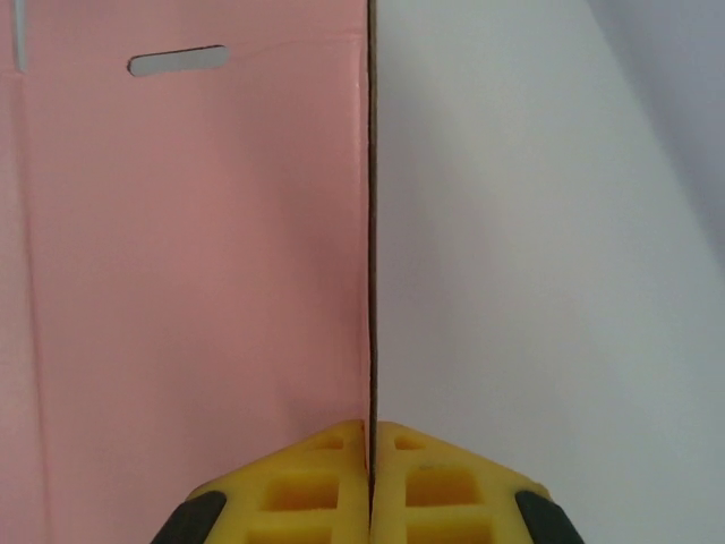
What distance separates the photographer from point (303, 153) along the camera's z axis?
160mm

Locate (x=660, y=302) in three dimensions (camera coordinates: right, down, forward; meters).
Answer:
(0.224, 0.023, 0.331)

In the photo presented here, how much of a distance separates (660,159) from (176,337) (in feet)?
1.323

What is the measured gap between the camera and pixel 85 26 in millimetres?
151

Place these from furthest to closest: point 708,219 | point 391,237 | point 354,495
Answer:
point 708,219 > point 391,237 > point 354,495

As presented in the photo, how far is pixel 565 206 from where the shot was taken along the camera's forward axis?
30.0cm

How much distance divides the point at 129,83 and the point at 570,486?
0.293m

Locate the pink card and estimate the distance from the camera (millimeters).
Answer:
[193,249], 150 millimeters

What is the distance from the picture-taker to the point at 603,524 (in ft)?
0.849

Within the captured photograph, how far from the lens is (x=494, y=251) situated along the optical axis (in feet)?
0.858

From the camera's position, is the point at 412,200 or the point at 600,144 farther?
the point at 600,144

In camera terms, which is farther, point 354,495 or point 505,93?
point 505,93

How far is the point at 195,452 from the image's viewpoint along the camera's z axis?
14.7 cm

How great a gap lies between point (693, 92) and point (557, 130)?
0.182 meters

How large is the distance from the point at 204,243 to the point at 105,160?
0.043 metres

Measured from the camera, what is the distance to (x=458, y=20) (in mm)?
287

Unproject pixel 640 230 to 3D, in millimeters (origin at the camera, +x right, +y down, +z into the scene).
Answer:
(212, -31, 337)

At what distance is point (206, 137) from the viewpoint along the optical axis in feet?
0.503
